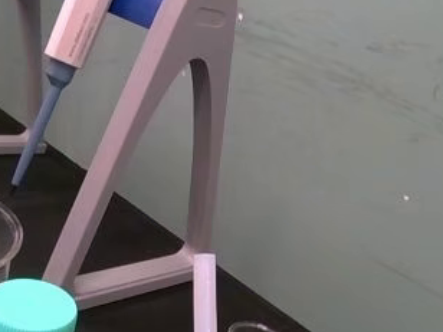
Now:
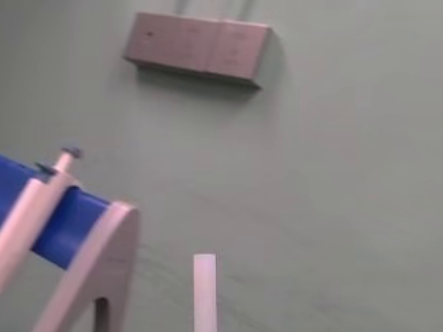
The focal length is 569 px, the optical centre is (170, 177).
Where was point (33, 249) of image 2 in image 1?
[112, 9]
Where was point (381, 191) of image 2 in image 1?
out of view
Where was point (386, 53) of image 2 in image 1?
out of view
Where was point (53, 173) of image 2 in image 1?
out of view
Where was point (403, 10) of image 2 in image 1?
out of view
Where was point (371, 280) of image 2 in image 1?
out of view
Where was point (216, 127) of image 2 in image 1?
out of view
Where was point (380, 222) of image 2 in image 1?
out of view
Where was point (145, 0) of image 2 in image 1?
out of view
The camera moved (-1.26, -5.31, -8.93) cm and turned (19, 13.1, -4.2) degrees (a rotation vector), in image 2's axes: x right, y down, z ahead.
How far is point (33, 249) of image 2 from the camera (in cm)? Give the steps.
Match in image 1: (112, 9)
Lens distortion: small
With the camera's turn undone = (112, 9) rotated by (-19, -13.1, 4.2) degrees = (-15, 191)
Parallax in y = 191 − 249 = -58 px
Pixels from centre = 191 − 177 = 14 px
Depth = (focal length × move down − pixels from centre × move ahead) / parallax = (569 × (-5.31) − 14 × (-8.93)) / (-58) = (-3021.39 − (-125.02)) / (-58) = -2896.37 / (-58) = 49.9 cm
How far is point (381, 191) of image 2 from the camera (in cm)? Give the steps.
Match in image 1: out of view, so can't triangulate
Depth by eye ≈ 73.1 cm
